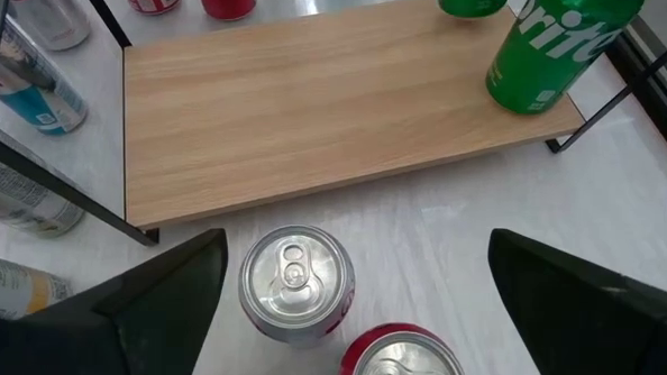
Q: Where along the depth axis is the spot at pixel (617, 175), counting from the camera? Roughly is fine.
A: 36 centimetres from the camera.
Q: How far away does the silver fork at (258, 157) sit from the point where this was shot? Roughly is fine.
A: I can't spot any silver fork.
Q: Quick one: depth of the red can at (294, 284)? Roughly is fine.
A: 19 centimetres from the camera.
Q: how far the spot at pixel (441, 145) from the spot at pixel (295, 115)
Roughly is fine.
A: Estimated: 13 centimetres.
